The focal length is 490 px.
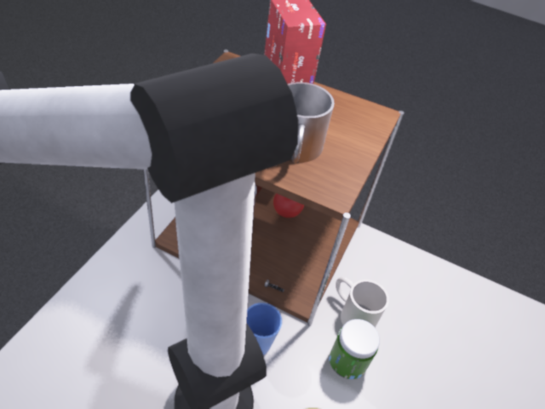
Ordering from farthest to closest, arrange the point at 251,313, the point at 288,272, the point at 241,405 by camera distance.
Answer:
the point at 288,272, the point at 251,313, the point at 241,405

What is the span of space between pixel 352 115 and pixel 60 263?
4.041ft

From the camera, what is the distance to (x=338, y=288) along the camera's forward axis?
95.4 centimetres

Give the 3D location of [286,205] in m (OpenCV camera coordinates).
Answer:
(0.029, 0.003, 1.039)

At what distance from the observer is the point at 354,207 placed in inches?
78.43

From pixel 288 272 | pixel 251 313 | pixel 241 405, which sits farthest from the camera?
pixel 288 272

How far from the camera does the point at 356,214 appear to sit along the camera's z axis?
1968mm

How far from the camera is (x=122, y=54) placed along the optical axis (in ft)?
8.36

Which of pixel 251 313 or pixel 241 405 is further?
pixel 251 313

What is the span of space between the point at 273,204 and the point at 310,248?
0.404ft

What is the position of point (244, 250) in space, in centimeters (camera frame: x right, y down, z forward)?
(-2.7, 4.6, 48.7)

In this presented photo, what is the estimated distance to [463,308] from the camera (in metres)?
1.00

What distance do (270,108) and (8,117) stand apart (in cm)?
25.8

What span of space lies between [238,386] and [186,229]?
0.30m

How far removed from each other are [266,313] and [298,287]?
0.12 metres

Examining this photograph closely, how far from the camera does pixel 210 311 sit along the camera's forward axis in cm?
53.2

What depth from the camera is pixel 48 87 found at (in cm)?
230.2

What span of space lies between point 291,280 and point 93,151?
2.031ft

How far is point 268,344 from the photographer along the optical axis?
2.762ft

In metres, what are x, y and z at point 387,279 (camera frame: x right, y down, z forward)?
(0.233, 0.154, 1.024)

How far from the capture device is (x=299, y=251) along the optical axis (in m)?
1.03
